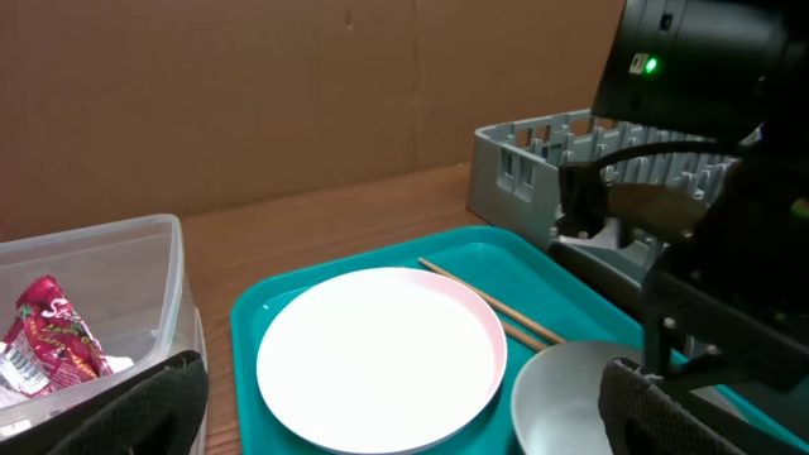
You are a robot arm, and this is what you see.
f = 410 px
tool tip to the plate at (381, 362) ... 0.23 metres.
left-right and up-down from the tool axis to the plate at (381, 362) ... Left 0.02 metres; down 0.16 metres.
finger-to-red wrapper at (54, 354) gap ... 0.26 metres.
